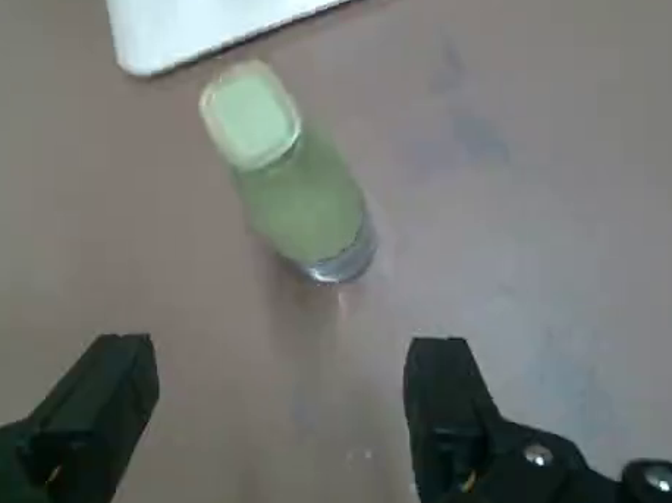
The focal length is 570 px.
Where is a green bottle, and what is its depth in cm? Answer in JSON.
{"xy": [301, 194], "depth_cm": 29.9}
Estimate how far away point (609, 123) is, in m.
0.456
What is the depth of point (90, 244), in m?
0.506
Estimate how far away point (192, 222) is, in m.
0.495
